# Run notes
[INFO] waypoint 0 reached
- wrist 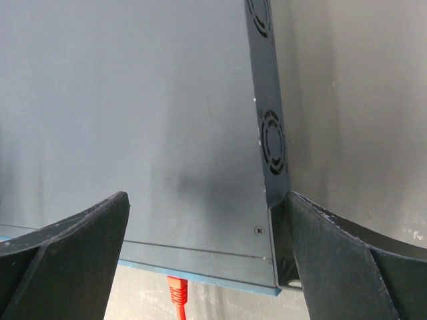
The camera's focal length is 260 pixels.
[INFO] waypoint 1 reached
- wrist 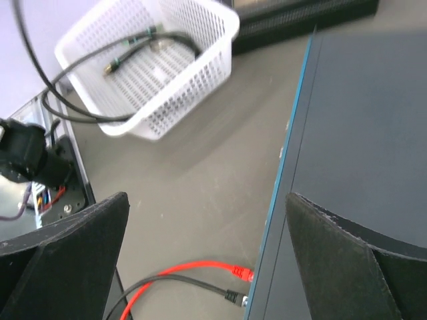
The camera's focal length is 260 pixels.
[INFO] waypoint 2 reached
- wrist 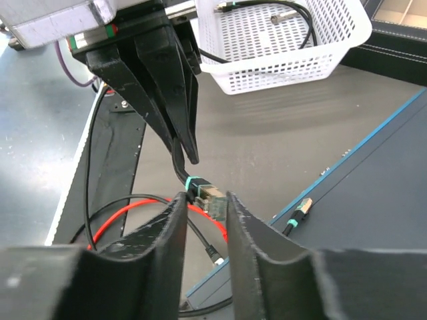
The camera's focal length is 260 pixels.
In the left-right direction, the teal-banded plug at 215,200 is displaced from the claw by 5 mm to the right.
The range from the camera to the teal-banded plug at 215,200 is 133 mm.
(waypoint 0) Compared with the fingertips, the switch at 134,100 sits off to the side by 49 mm to the left.
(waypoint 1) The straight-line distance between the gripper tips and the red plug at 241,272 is 194 mm.
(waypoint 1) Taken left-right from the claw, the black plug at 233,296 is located 26 mm to the right.
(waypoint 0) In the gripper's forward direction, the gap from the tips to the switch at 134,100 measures 64 mm.
